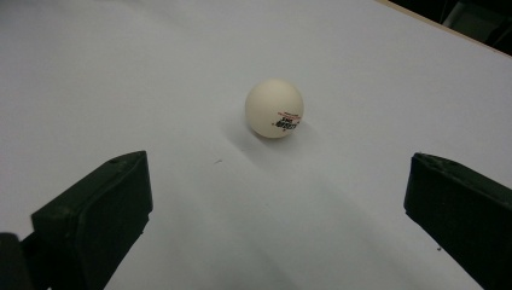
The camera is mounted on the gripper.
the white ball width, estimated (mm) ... 37
